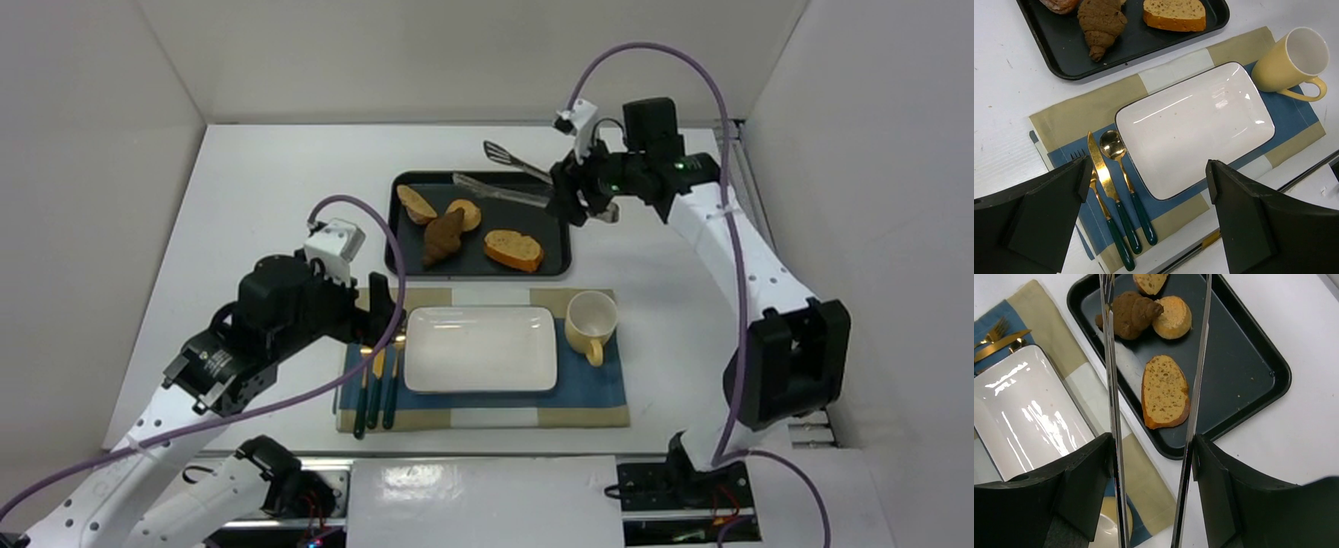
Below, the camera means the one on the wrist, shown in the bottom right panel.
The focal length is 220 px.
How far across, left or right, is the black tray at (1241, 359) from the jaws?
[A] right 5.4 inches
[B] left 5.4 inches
[A] right 5.4 inches
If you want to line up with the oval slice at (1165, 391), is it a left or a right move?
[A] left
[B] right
[B] right
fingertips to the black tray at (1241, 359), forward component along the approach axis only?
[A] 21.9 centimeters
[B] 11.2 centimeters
[A] 21.9 centimeters
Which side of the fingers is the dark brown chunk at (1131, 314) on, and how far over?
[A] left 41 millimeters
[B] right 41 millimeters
[A] left 41 millimeters
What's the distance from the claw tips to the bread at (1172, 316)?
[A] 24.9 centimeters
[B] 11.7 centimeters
[A] 24.9 centimeters
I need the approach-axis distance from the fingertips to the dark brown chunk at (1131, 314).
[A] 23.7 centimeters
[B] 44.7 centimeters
[A] 23.7 centimeters
